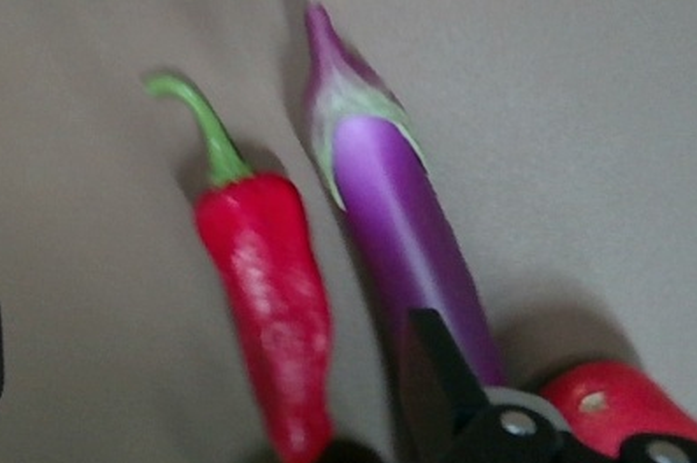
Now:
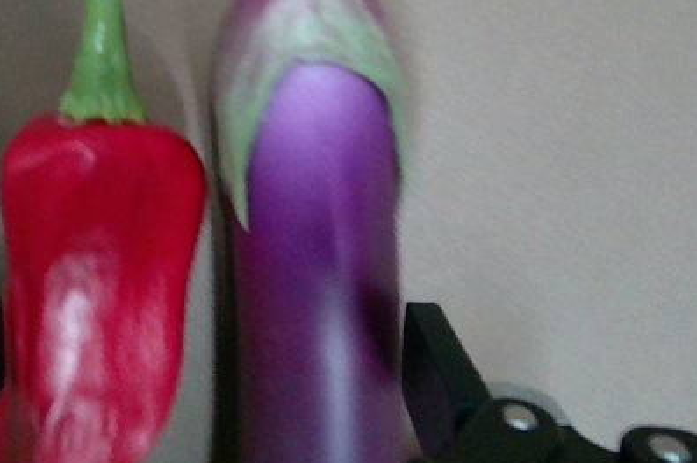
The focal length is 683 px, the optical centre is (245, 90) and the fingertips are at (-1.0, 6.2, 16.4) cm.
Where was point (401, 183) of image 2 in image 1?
[422, 163]
